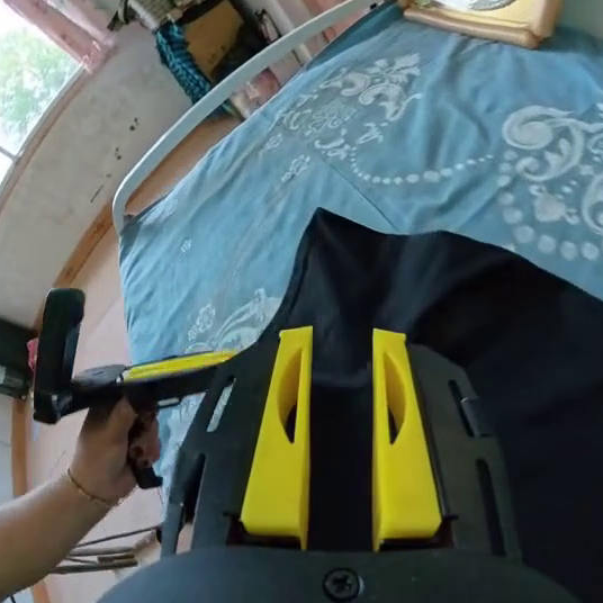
Q: Looking at this photo, what's the depth of the point at x=366, y=300?
(A) 0.639 m (B) 0.185 m (C) 1.186 m (D) 0.344 m
A: (D)
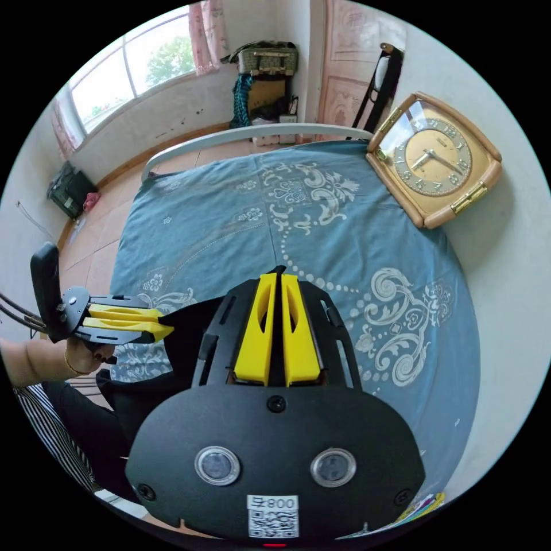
Q: Looking at this photo, what's the depth of the point at x=142, y=220?
(A) 0.398 m (B) 0.187 m (C) 0.041 m (D) 0.088 m
A: (A)
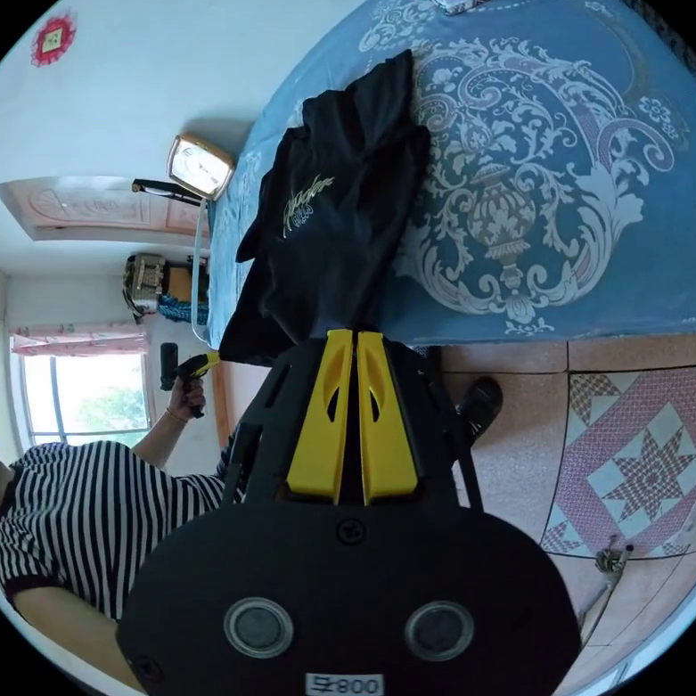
Q: Looking at this photo, what's the depth of the point at x=231, y=140?
(A) 1.351 m (B) 0.820 m
A: (B)
